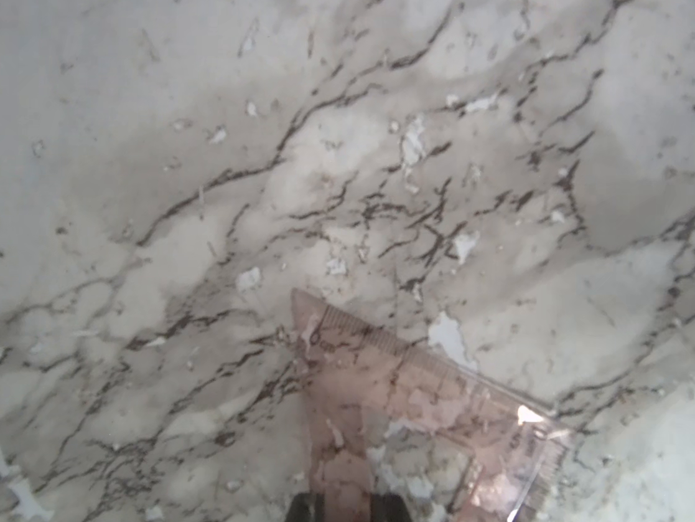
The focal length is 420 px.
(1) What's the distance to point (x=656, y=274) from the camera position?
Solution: 0.091 meters.
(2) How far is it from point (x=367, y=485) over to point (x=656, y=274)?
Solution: 0.075 meters.
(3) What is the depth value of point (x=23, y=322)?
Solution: 0.088 meters.
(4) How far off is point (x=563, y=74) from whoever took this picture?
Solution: 0.089 meters.
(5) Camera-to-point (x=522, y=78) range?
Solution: 0.089 meters.
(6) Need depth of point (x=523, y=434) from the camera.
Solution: 0.091 meters.
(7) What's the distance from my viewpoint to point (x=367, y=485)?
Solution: 0.089 meters.
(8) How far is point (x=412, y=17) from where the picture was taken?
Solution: 0.088 meters.
